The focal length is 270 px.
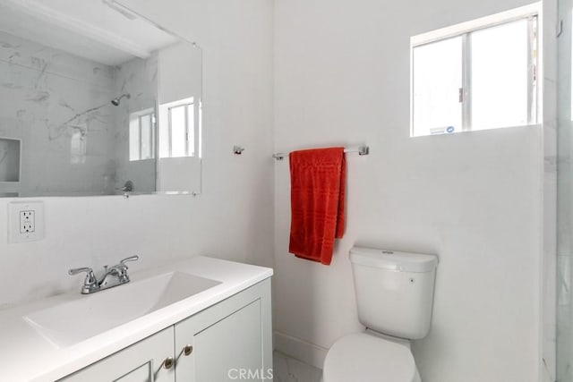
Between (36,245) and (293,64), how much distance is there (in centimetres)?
162

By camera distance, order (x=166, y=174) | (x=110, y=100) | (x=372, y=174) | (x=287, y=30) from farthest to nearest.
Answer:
1. (x=287, y=30)
2. (x=372, y=174)
3. (x=166, y=174)
4. (x=110, y=100)

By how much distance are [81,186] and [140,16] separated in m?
0.72

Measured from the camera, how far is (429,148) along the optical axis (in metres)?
1.35

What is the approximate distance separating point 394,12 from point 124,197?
1605 mm

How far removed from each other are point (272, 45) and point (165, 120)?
3.53ft

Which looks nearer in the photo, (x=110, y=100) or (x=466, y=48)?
(x=110, y=100)

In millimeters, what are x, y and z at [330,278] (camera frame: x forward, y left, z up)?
(1641, -271, -537)

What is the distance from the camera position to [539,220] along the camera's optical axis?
3.70ft

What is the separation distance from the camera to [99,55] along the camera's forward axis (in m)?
0.99

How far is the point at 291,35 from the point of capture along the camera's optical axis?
5.91 ft

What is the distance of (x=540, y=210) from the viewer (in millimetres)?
1125

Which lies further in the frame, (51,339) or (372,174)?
(372,174)

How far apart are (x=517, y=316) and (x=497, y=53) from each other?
1.23 m

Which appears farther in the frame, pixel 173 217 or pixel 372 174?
pixel 372 174

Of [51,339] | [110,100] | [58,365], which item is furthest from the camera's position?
[110,100]

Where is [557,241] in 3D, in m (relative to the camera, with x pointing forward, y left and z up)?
(1.04, -1.05, -0.19)

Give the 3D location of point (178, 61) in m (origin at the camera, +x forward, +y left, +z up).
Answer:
(1.24, 0.50, 0.60)

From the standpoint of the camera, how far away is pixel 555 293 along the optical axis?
105 centimetres

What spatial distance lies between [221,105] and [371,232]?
3.57 ft

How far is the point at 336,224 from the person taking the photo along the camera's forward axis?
154 cm

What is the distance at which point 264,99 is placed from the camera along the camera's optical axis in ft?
5.90

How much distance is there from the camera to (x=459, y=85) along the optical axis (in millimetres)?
1390
